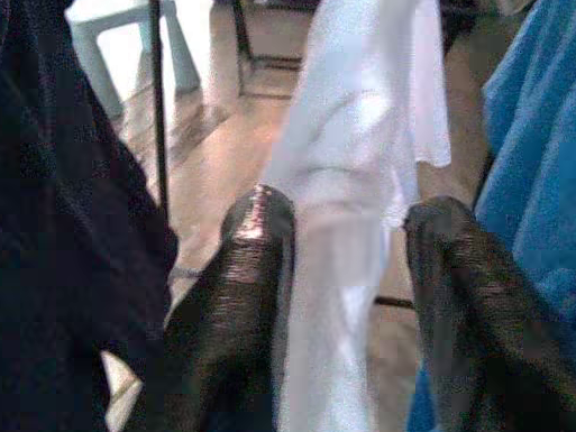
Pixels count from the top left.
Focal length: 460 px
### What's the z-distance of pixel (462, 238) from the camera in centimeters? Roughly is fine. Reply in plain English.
It's about 8 cm away.

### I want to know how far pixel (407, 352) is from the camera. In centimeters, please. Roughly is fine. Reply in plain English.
The camera is 88 cm from pixel (407, 352).

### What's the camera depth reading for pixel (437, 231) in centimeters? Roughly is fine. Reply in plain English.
Depth: 8 cm.

